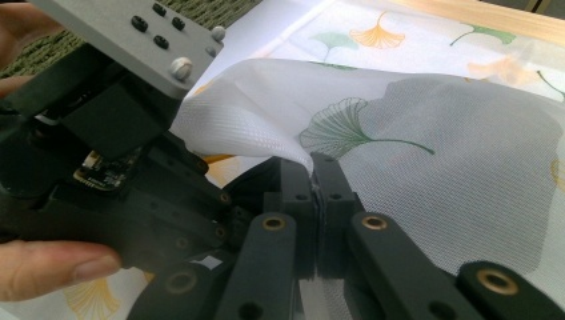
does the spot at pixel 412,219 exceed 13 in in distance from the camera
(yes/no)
no
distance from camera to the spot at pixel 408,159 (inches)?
Its depth is about 6.9 in.
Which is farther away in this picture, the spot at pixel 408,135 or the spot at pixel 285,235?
That's the spot at pixel 408,135.
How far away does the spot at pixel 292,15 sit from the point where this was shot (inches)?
Its depth is about 13.6 in.
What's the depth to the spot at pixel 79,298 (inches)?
The camera is 8.2 in from the spot at pixel 79,298.
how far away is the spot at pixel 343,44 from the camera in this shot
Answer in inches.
I'd estimate 11.8 in.
